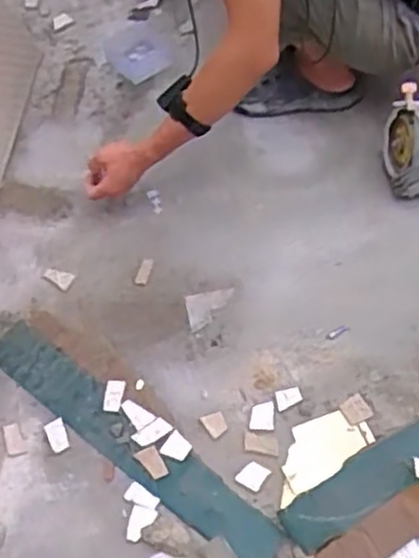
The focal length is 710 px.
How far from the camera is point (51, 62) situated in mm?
2031

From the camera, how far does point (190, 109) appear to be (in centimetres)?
129.2

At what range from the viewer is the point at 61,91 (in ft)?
6.069

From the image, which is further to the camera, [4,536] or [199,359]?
[199,359]

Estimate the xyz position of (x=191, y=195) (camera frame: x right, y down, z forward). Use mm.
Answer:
(-36, -166, 1479)

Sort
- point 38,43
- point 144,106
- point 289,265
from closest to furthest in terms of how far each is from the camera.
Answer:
point 289,265 → point 144,106 → point 38,43

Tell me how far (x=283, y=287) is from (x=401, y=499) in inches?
16.98

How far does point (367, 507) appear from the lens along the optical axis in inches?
39.23

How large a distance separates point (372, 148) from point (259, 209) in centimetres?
25.5

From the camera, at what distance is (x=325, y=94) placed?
157.5 centimetres

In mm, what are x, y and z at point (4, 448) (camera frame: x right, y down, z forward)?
(-330, 274, 1139)

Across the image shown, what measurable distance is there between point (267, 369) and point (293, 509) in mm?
244

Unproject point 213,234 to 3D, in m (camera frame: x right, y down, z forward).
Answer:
(0.009, -0.084, 1.410)

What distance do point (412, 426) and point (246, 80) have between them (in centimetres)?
65.3

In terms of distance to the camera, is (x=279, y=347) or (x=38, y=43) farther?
(x=38, y=43)

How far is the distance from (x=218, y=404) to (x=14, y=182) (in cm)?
70.6

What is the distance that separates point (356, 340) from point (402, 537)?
0.343 m

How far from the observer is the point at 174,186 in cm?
148.5

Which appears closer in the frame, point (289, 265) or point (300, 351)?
point (300, 351)

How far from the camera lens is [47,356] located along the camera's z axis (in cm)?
123.6

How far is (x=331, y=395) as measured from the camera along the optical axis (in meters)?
1.125

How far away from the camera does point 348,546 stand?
3.178 ft

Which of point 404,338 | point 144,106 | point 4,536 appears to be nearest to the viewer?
point 4,536
